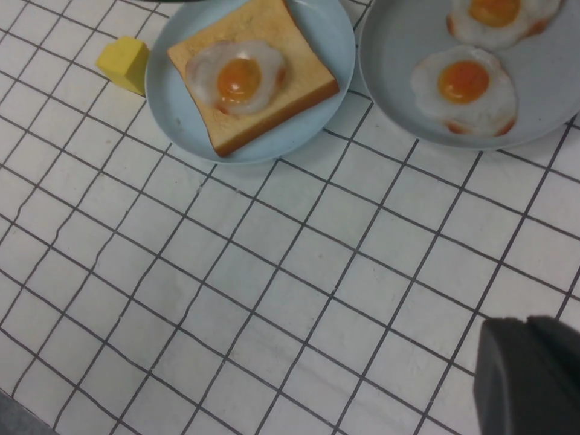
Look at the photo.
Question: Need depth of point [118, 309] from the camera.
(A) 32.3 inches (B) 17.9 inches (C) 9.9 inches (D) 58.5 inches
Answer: (B)

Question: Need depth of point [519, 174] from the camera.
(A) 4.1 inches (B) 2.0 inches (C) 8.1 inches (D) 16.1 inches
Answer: (D)

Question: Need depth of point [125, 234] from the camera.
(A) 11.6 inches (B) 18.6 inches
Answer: (B)

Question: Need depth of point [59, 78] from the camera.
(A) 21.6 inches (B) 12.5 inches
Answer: (A)

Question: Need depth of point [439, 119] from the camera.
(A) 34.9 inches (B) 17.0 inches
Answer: (B)

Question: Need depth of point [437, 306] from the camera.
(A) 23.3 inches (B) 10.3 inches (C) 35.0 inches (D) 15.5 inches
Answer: (D)

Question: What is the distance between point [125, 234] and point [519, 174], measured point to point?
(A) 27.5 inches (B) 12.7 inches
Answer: (B)

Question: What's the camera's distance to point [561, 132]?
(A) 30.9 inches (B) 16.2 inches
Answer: (B)

